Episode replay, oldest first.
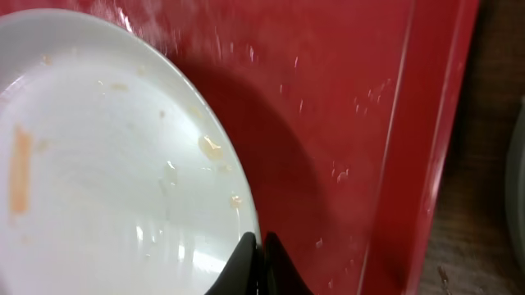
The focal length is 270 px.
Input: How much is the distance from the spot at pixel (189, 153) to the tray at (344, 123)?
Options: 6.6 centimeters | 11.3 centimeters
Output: 6.6 centimeters
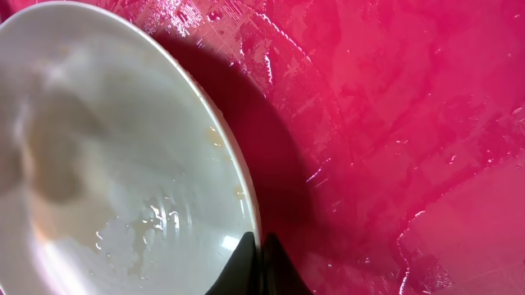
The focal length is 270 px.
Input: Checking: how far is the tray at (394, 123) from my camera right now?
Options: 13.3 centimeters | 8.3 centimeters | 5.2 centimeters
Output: 8.3 centimeters
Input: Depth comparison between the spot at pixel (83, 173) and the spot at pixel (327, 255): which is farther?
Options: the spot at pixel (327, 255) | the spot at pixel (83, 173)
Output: the spot at pixel (83, 173)
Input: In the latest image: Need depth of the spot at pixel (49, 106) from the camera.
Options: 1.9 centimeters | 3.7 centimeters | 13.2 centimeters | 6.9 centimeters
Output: 13.2 centimeters
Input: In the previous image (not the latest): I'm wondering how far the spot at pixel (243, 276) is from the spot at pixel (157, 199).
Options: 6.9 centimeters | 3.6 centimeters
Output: 6.9 centimeters
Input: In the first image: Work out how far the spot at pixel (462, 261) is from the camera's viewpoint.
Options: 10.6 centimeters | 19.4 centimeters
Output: 10.6 centimeters
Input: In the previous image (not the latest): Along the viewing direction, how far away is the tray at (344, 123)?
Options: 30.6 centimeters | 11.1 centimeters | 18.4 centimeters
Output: 11.1 centimeters
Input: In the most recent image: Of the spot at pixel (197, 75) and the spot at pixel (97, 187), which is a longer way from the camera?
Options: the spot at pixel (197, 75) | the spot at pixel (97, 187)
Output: the spot at pixel (97, 187)
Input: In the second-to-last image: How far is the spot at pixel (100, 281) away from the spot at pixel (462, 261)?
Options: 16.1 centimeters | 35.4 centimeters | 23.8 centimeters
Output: 16.1 centimeters
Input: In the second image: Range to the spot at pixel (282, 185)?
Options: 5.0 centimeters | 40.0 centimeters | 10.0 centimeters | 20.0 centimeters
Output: 10.0 centimeters
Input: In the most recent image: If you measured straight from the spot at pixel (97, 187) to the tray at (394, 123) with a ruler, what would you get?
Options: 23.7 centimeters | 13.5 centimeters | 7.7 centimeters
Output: 13.5 centimeters
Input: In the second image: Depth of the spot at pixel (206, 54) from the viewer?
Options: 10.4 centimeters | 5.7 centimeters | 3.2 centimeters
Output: 10.4 centimeters
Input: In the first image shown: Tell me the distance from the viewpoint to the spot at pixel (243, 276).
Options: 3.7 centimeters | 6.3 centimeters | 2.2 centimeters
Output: 6.3 centimeters
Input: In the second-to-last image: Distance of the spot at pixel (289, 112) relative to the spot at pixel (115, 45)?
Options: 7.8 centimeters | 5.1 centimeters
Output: 7.8 centimeters
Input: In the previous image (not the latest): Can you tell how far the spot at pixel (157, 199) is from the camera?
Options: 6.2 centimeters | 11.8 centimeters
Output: 11.8 centimeters
